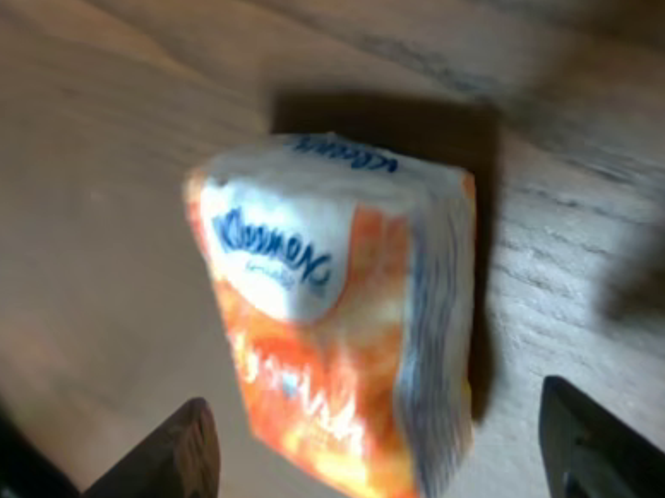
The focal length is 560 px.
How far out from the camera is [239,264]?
3.90 inches

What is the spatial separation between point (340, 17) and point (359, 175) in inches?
1.25

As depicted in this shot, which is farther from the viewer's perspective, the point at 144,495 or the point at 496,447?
the point at 496,447

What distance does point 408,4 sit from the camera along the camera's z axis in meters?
0.093

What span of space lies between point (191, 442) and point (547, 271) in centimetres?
6.8

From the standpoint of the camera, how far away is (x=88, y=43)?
153 millimetres

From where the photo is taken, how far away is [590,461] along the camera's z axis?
73 millimetres

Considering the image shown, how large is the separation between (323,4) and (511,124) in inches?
1.65

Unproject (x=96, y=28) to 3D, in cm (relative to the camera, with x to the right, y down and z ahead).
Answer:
(-6.2, -5.8, 14.7)

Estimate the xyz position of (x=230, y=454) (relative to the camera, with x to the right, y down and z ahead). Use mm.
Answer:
(-42, 86, 236)

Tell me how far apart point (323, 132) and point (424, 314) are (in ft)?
0.153

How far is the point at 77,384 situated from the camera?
0.311 metres

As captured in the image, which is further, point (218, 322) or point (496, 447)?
point (218, 322)

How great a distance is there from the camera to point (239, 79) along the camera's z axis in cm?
12.6

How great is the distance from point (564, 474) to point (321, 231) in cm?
5.2

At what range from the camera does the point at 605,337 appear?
0.336 feet

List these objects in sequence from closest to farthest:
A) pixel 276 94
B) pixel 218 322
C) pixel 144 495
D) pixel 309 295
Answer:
pixel 144 495
pixel 309 295
pixel 276 94
pixel 218 322

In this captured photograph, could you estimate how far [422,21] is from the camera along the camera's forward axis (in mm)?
93

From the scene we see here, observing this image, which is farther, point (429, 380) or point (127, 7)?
point (127, 7)

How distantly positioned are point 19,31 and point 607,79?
168mm

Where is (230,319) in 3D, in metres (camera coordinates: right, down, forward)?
(-0.020, 0.014, 0.110)

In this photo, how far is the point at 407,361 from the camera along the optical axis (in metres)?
0.095

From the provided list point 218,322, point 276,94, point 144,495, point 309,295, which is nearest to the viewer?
point 144,495
